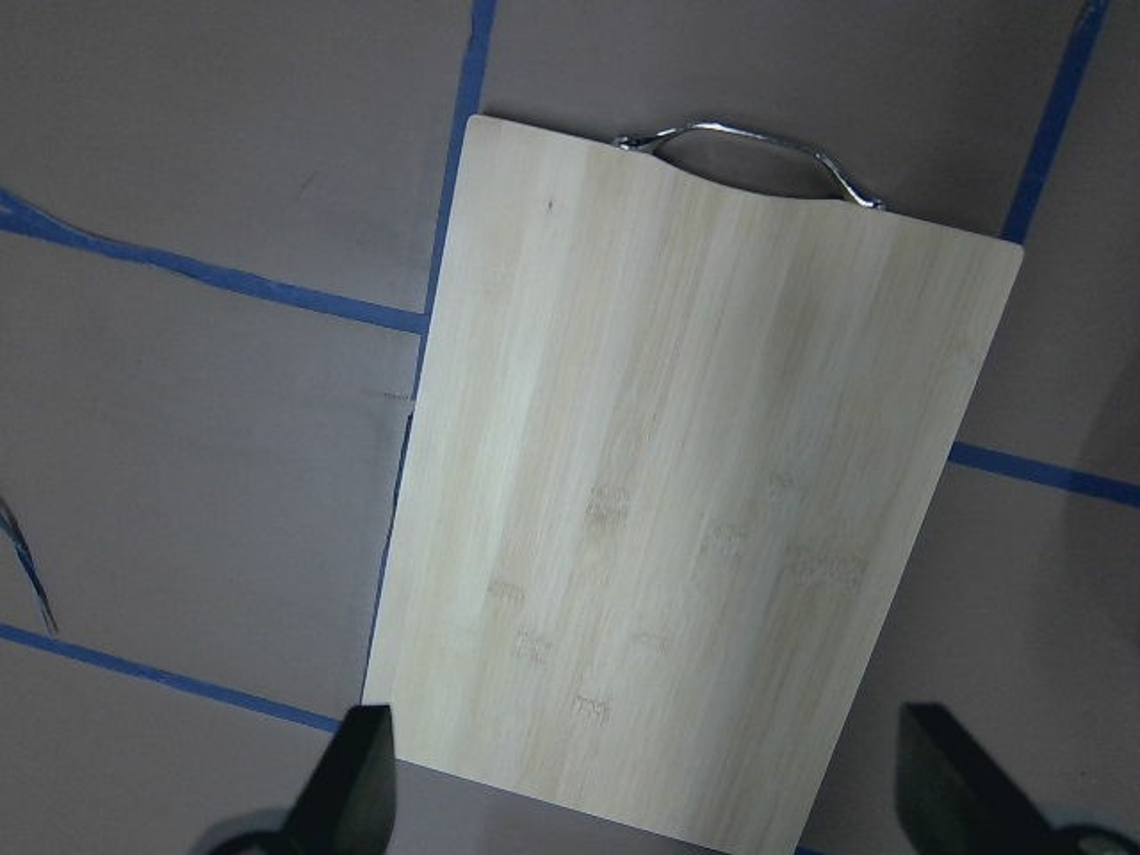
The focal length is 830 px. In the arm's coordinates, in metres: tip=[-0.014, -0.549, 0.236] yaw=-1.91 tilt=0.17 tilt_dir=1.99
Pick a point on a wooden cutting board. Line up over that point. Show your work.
Wooden cutting board: at (695, 483)
Where the gripper would land: (666, 440)
Error right in the image ≈ 0.015 m
Error up in the image ≈ -0.020 m
Image right, in the arm's axes = (cos(yaw), sin(yaw)) = (cos(-1.91), sin(-1.91)) = (-0.333, -0.943)
Image up, in the arm's axes = (-sin(yaw), cos(yaw)) = (0.943, -0.333)
Move = error right × image right + error up × image up = 0.015 × (-0.333, -0.943) + (-0.020) × (0.943, -0.333) = (-0.024, -0.007) m
New position = tip + move = (-0.014, -0.549) + (-0.024, -0.007) = (-0.038, -0.556) m
Distance to move = √((-0.024)² + (-0.007)²) = 0.025 m
Lined up before the move (within 0.02 m)? 0.025 ≥ 0.02, so no
